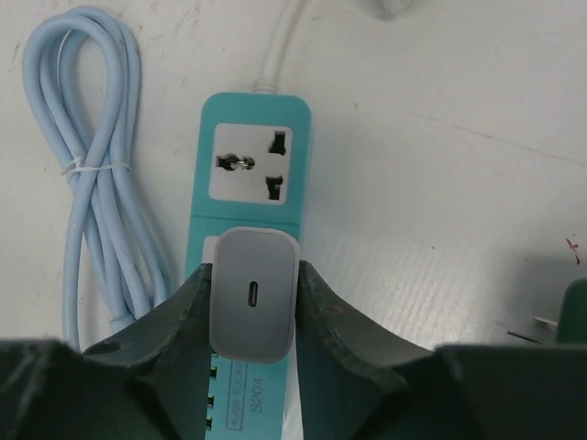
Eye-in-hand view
* **teal socket strip position in the image:** (249,174)
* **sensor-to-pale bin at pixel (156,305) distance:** No pale bin visible.
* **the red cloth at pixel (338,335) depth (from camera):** Not visible.
